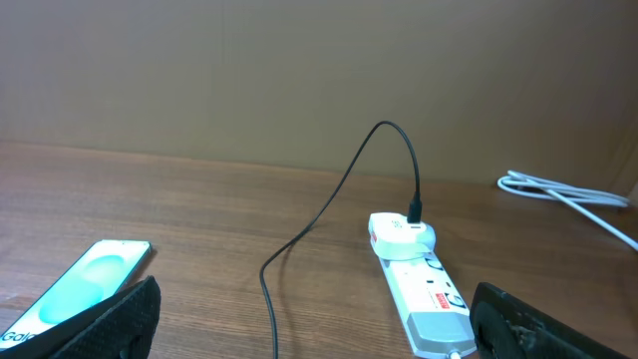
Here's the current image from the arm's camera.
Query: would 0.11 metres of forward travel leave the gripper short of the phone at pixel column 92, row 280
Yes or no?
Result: Yes.
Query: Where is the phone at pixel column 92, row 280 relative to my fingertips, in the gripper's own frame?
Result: Left by 235 millimetres, down by 164 millimetres, forward by 187 millimetres.
